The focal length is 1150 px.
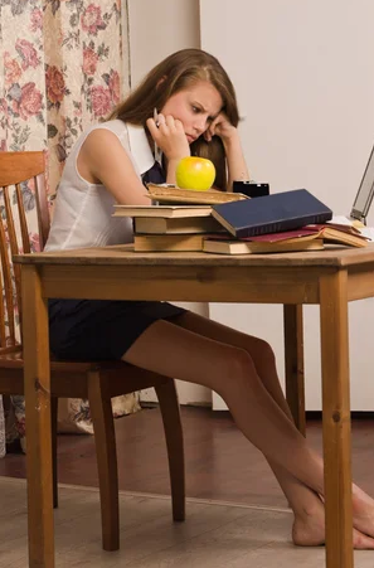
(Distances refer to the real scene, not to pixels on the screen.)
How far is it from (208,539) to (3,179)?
982 mm

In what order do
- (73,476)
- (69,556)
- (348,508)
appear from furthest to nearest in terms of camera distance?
(73,476)
(69,556)
(348,508)

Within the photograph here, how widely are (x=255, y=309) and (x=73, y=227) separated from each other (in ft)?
5.07

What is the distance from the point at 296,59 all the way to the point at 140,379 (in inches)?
69.8

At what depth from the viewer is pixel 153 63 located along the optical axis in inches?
171

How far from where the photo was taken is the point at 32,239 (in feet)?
12.0

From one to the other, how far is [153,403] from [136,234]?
237 cm

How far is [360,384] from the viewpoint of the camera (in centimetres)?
393

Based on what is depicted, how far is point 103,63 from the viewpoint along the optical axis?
161 inches

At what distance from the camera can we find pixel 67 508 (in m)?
2.84

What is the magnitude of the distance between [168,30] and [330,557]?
2.85 metres

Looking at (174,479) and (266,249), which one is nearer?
(266,249)

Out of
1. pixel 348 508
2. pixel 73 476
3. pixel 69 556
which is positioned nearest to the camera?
pixel 348 508

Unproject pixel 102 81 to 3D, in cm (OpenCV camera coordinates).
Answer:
(-30, -72, 409)

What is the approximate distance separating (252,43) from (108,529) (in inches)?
81.9

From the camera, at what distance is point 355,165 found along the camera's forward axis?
3.88 m

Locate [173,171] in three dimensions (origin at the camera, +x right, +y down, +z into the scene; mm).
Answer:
(-31, -251, 2592)

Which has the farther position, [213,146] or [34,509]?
[213,146]

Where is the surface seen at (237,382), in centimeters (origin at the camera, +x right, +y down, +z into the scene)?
(10, 20, 230)

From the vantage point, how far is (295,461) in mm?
2333

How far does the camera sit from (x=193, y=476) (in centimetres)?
316

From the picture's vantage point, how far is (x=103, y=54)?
4092mm
